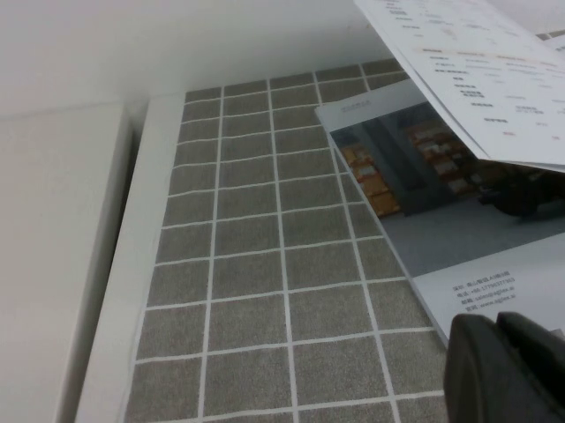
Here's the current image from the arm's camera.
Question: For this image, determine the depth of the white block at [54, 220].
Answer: 41.9 cm.

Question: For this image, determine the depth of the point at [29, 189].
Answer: 45.7 cm.

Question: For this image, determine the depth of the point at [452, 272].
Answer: 31.8 cm.

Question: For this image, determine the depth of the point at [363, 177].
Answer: 40.2 cm.

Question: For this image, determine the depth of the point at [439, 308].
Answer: 30.0 cm.

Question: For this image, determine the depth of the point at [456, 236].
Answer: 34.1 cm.

